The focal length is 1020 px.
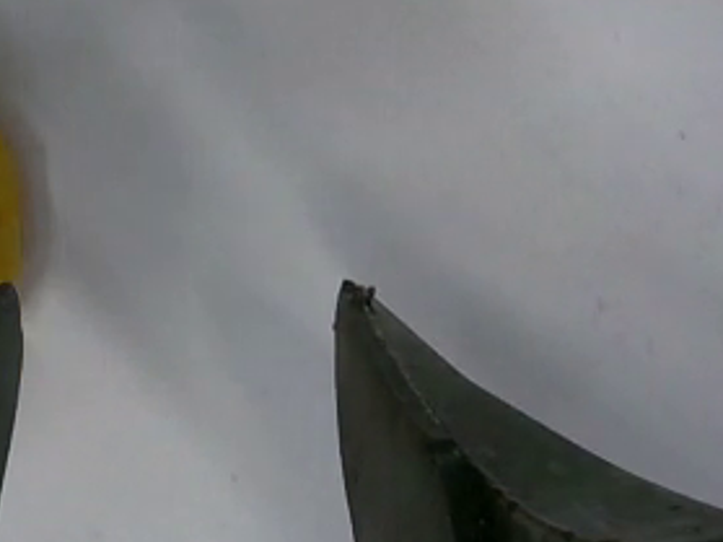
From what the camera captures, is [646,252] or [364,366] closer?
[364,366]

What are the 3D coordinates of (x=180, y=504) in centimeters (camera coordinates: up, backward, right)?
(-5.3, -23.2, -4.1)

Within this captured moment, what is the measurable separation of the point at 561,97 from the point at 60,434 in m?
0.136

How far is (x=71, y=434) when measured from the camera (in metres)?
0.234

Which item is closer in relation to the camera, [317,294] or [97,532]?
[317,294]

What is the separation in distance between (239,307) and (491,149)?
61 millimetres

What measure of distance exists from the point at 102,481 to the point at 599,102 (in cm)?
13.9

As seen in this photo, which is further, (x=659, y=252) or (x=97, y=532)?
(x=97, y=532)

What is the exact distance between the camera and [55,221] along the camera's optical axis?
8.46 inches

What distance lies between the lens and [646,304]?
0.188 meters

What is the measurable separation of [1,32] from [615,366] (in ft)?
0.451

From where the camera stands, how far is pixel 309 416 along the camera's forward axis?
21.4cm

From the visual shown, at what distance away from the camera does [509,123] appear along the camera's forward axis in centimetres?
18.3

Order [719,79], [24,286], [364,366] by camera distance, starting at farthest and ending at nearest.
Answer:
[24,286]
[719,79]
[364,366]

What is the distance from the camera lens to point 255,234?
0.203 metres

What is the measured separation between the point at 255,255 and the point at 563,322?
0.060m

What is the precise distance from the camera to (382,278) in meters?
0.200

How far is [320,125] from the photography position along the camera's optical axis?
0.192 meters

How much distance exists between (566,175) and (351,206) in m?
0.040

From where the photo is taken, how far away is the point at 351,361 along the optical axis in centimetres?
13.3

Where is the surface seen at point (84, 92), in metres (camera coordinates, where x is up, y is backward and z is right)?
(0.037, -0.202, -0.057)

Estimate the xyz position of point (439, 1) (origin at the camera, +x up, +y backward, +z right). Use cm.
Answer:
(4.7, -17.8, 1.3)

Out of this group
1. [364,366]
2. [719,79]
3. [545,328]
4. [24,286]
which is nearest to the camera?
[364,366]
